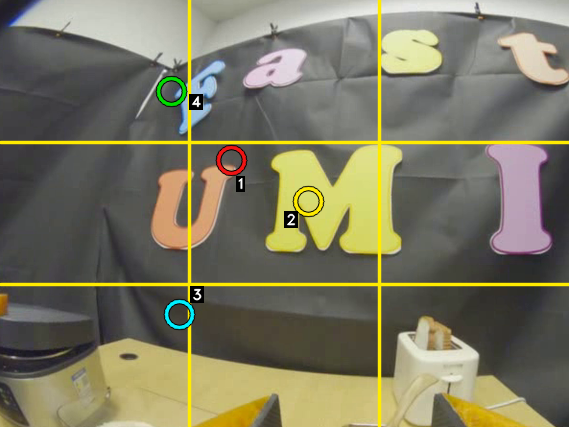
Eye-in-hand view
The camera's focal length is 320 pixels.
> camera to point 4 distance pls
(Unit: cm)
128.6
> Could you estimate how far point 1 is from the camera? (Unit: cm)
102.0
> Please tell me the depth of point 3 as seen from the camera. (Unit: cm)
91.4
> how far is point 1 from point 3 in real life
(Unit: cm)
57.2
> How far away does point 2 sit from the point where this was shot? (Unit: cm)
83.4
